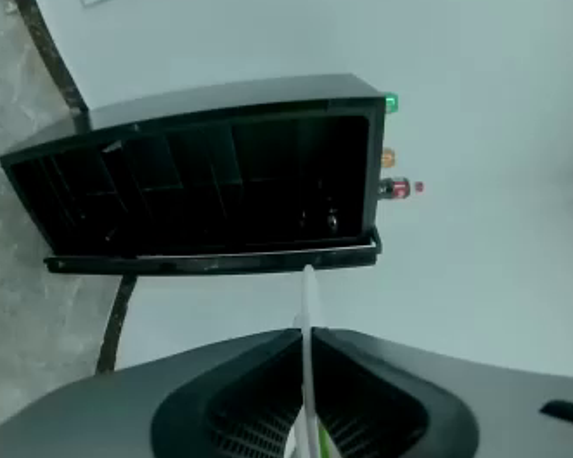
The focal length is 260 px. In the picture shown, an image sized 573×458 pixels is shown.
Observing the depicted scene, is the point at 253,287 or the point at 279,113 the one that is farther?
the point at 253,287

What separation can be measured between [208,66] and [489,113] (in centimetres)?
101.5

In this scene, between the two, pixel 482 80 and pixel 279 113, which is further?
pixel 482 80

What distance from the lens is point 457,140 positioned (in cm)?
85.3

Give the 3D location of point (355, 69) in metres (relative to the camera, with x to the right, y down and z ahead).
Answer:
(0.209, -0.490, 0.698)

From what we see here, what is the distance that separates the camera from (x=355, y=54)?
0.66 meters

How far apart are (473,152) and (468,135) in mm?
97

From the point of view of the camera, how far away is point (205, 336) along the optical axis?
1.00 meters

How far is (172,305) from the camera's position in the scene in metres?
1.09

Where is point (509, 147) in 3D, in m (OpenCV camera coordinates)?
(0.953, -0.328, 0.859)

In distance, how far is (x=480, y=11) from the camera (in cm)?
50.8

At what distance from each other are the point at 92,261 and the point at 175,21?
2.572 ft

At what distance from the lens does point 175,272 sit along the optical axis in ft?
2.40

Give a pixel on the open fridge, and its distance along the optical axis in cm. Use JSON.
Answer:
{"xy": [205, 187], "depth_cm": 96.2}

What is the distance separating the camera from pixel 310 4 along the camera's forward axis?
22.34 inches

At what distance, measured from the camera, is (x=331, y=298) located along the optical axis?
980 millimetres

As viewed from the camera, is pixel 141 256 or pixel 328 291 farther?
pixel 328 291

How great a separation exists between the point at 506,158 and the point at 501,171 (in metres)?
0.08

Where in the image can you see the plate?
(309, 332)
